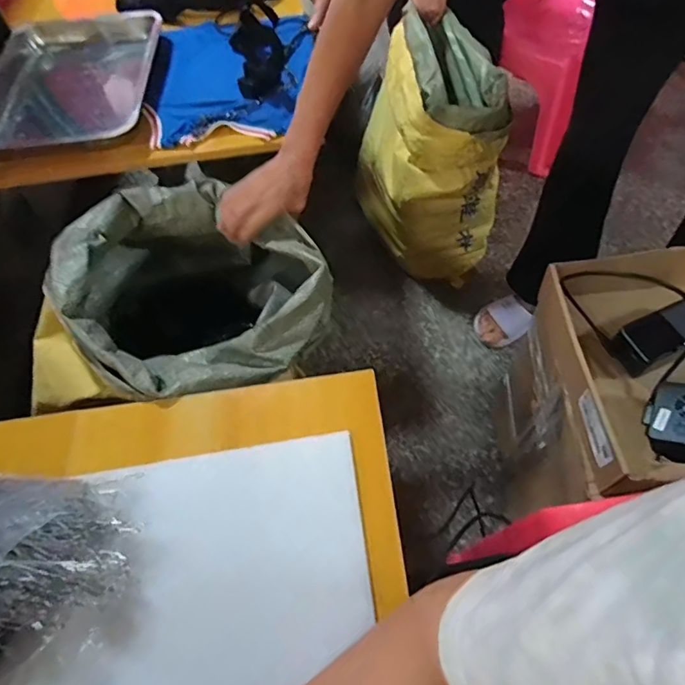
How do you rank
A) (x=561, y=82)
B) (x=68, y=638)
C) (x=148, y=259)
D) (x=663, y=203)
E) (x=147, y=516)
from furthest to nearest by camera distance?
(x=663, y=203), (x=561, y=82), (x=148, y=259), (x=147, y=516), (x=68, y=638)

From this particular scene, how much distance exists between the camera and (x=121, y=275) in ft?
2.598

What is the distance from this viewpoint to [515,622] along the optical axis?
233mm

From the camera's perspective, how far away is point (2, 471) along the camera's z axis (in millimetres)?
526

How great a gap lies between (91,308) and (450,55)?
97.0 centimetres

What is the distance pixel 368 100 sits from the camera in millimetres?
1408

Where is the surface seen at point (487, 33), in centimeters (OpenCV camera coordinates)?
(38.5, -82.0, 120.4)

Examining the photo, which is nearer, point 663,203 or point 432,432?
point 432,432

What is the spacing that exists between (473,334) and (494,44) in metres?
0.784

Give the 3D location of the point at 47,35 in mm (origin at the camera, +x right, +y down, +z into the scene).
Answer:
(-596, -624, 962)

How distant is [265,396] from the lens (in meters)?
0.542

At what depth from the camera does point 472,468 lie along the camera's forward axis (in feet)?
3.408

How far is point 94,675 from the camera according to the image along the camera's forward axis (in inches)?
16.87

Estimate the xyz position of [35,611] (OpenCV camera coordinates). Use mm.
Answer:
(-241, 209, 416)

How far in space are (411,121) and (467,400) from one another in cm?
62.4

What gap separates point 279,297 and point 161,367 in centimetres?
19.0

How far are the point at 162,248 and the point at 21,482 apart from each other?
42.0cm

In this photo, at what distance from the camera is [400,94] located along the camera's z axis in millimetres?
1015

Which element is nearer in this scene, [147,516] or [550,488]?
[147,516]

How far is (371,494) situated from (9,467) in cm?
37.1

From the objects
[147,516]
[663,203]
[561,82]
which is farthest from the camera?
[663,203]

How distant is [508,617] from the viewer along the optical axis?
0.238m

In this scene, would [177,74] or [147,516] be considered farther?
[177,74]
